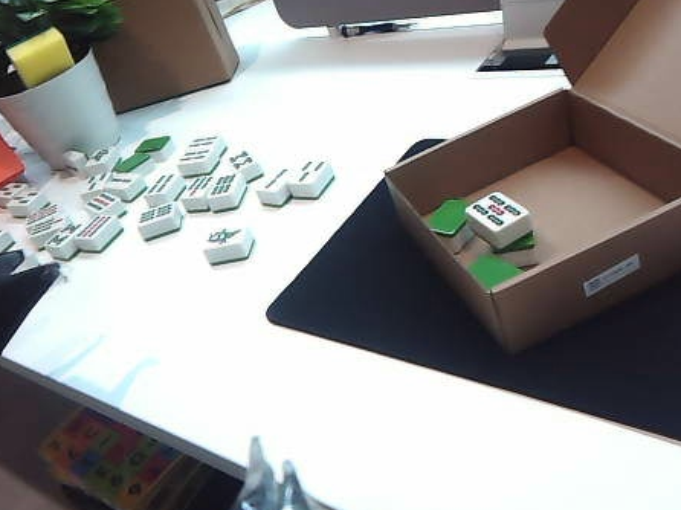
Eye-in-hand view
**Question:** Tell me the sideways distance I'd have to cover to line up with the paper box seen at (637, 254). No need to be exact. Spell it out.
**Answer:** twenty centimetres right

**Question:** tcp to the paper box seen at (637, 254) along the approach axis, how far
No need to be exact. Spell it out.
**Answer:** thirty-two centimetres

